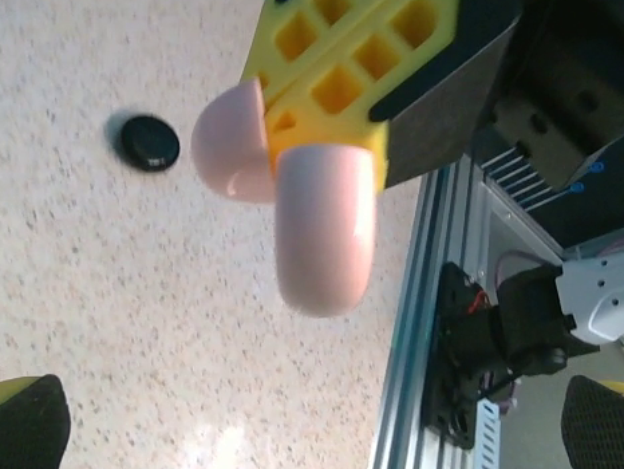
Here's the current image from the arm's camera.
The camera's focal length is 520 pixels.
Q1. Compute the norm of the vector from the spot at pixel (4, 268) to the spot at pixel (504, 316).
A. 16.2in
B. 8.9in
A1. A

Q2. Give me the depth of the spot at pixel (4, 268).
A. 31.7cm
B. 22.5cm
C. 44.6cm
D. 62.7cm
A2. A

